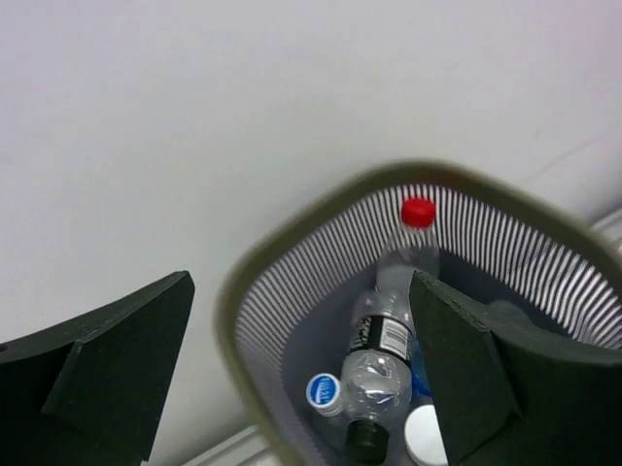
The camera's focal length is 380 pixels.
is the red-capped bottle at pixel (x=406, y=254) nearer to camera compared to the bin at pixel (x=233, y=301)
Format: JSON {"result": false}
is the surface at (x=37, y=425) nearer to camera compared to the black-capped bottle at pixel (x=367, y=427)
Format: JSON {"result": true}
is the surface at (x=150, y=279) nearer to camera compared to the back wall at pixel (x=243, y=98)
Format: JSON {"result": false}
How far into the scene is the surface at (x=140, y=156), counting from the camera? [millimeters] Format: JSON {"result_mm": 298}
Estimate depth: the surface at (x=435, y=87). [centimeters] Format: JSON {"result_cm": 36.7}
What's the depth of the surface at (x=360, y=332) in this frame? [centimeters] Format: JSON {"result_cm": 33.5}
